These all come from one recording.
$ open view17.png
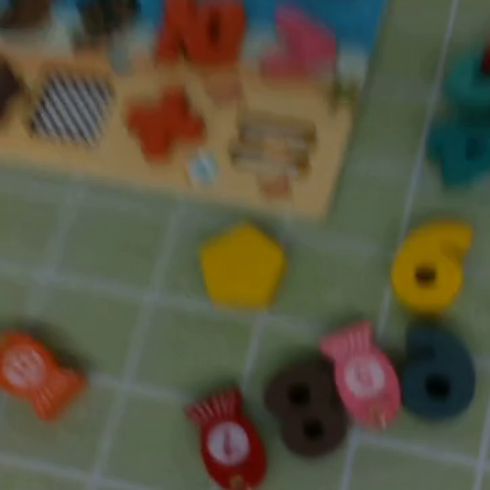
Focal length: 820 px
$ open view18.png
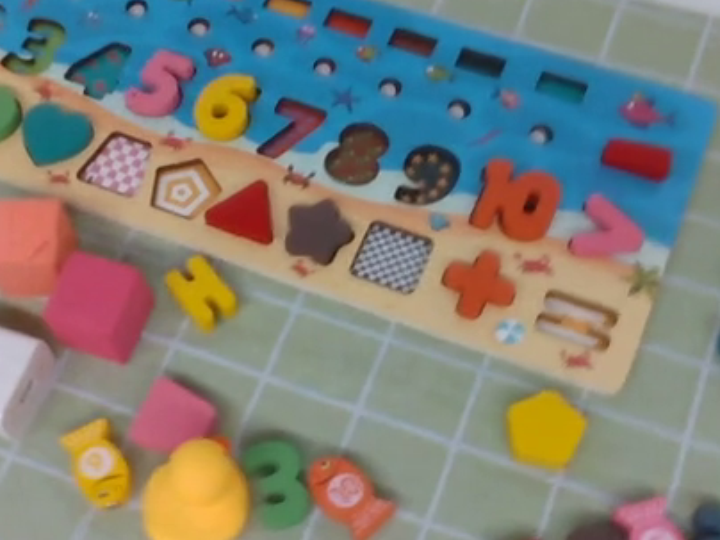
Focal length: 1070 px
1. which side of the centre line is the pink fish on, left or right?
Right
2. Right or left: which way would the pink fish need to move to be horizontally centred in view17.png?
Left
